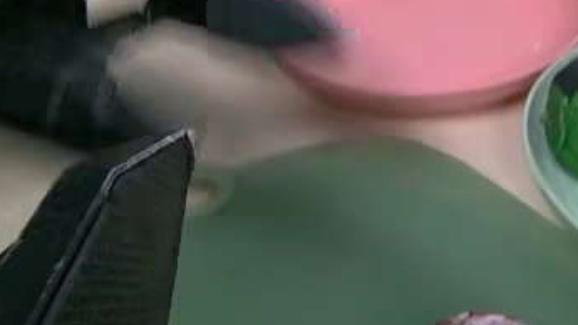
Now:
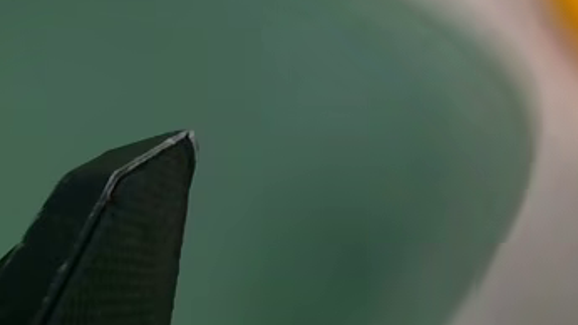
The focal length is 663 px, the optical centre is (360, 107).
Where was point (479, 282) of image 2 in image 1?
out of view
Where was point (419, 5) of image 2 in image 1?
out of view
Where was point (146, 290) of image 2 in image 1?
on the gripper
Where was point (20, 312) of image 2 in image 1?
on the gripper
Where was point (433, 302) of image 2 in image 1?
out of view
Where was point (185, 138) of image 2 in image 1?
on the gripper
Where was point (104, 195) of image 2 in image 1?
on the gripper
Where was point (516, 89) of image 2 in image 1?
out of view
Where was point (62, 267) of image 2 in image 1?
on the gripper
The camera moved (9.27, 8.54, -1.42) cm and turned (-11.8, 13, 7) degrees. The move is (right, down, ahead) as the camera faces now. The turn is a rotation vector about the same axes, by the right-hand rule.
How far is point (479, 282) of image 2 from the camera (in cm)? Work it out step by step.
Match in image 1: out of view, so can't triangulate
Depth by eye ≈ 16.2 cm
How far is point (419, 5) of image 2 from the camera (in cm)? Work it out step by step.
Match in image 1: out of view, so can't triangulate
Depth by eye ≈ 23.5 cm
